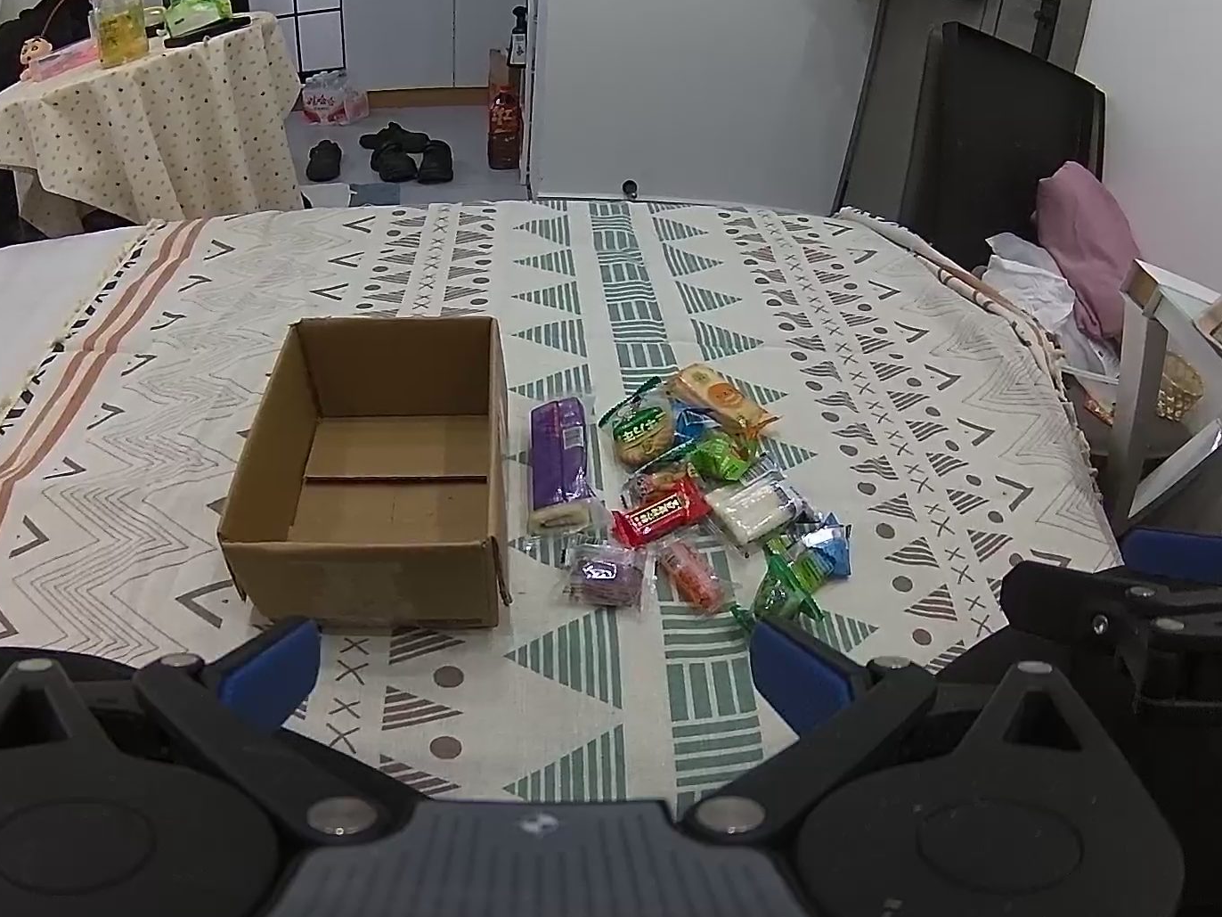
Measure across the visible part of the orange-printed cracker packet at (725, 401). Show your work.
Actual span ≈ 8.9 cm
Endpoints: (676, 373), (767, 425)
Span in pixels = √((767 − 676)² + (425 − 373)²) = 105 px
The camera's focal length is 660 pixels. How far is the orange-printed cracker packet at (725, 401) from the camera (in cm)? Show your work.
Distance from the camera = focal length × actual span / span in pixels = 660 × 8.9 / 105 = 55.9 cm
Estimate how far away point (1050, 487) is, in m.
0.475
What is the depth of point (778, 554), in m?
0.442
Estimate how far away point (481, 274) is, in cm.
71.7
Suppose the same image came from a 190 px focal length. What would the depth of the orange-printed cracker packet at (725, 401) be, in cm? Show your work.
Distance from the camera = focal length × actual span / span in pixels = 190 × 8.9 / 105 = 16.1 cm
